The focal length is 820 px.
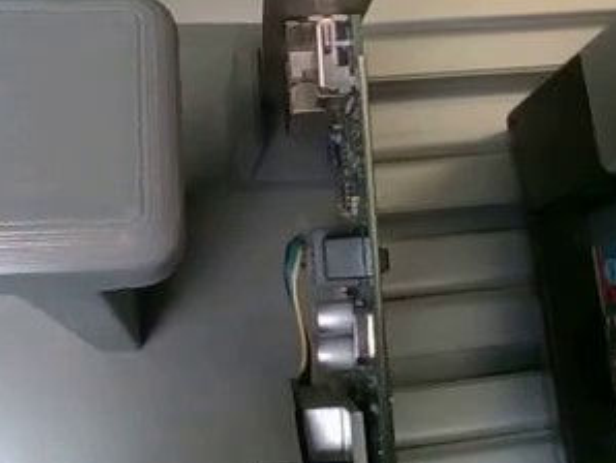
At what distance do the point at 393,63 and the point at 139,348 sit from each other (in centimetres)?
11.1

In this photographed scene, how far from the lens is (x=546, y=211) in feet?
0.725

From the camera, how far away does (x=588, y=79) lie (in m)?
0.188

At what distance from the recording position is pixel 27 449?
0.199 meters

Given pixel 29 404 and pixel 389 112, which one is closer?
pixel 29 404

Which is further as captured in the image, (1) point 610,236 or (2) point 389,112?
(2) point 389,112

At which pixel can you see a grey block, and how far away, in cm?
(32, 137), 7.5 cm

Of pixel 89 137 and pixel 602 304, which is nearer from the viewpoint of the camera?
pixel 89 137

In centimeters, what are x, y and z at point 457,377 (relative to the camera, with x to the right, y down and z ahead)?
(4.1, 4.0, 22.6)

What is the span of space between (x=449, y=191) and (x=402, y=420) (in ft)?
0.216

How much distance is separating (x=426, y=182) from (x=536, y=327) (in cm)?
5.1

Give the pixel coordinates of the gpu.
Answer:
[348, 302]

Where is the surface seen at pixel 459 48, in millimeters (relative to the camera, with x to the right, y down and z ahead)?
(46, -56, 247)

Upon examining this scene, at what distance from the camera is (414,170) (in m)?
0.237

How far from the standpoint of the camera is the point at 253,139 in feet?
0.734

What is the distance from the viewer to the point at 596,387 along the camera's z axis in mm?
212

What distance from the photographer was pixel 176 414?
0.679ft

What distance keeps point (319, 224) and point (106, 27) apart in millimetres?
148

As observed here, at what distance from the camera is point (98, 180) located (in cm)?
7.5
